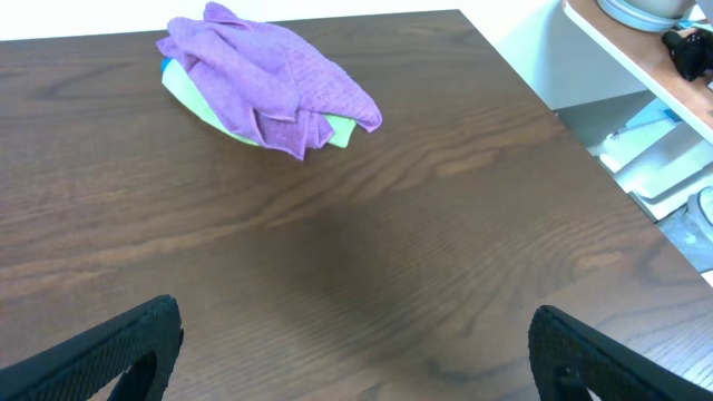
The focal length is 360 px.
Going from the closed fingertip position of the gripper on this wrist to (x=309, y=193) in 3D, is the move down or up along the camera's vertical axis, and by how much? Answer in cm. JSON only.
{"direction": "up", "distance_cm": 4.1}

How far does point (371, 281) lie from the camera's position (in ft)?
1.217

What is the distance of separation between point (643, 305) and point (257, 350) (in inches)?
17.28

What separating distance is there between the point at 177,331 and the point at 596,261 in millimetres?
494

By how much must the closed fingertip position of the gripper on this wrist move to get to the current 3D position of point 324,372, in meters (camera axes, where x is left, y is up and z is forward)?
(0.025, -0.118, 0.221)

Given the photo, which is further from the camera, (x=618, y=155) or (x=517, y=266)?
(x=618, y=155)

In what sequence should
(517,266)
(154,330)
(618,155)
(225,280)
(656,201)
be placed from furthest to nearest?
(618,155), (656,201), (517,266), (225,280), (154,330)

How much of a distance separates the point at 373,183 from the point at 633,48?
2.383 ft

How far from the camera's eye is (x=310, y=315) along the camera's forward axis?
34.0 centimetres

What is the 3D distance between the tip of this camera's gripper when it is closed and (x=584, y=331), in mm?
53

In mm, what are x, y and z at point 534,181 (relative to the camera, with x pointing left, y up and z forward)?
(-250, 24, 497)

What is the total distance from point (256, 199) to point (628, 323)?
1.445 feet

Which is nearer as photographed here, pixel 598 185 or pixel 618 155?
pixel 598 185

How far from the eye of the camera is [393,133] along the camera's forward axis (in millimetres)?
491

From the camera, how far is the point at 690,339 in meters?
0.410

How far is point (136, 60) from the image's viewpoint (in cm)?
47.0

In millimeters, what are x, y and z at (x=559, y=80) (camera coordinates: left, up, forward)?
(-671, 383, 1164)

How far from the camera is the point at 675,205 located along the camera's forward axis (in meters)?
1.655

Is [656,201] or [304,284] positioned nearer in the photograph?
[304,284]

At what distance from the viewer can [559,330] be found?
0.271 ft

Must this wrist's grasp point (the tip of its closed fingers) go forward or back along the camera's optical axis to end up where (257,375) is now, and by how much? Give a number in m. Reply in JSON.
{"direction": "forward", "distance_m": 0.210}

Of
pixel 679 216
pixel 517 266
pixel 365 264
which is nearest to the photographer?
pixel 365 264

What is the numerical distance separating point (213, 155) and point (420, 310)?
0.933ft

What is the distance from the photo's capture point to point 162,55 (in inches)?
19.02

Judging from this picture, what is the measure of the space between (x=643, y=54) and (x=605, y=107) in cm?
94.6

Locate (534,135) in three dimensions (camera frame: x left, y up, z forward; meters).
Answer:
(-0.277, 0.097, 0.551)

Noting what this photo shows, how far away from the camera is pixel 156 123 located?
0.422 meters
